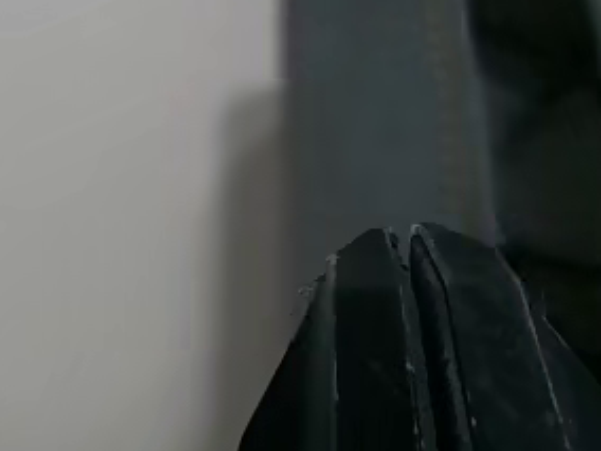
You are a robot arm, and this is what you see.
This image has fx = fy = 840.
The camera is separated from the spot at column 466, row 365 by 0.067 metres.
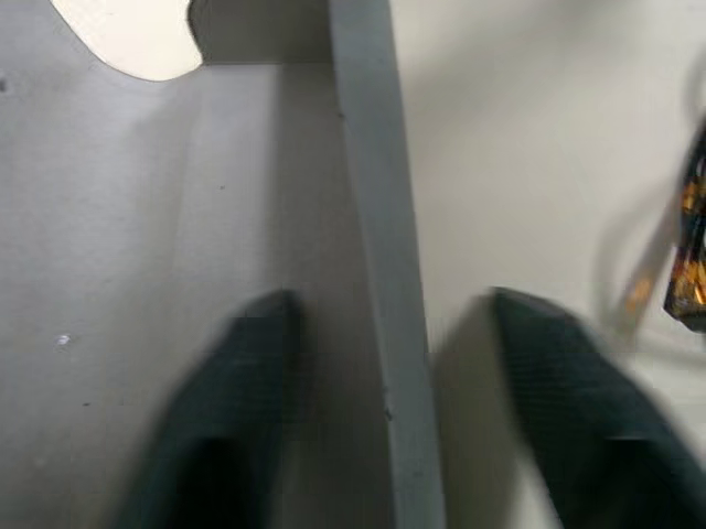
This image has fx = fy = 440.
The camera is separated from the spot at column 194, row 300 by 0.102 metres.
